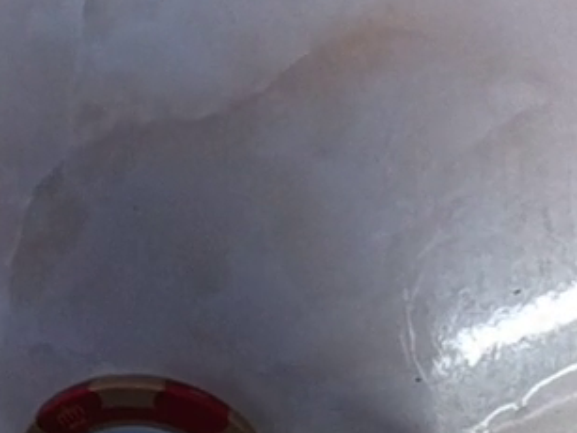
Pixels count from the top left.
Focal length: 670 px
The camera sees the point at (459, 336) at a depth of 0.094 m.
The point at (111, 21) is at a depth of 0.076 m.
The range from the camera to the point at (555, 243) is 0.091 m.
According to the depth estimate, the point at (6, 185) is 0.081 m from the camera.
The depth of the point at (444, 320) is 0.093 m.
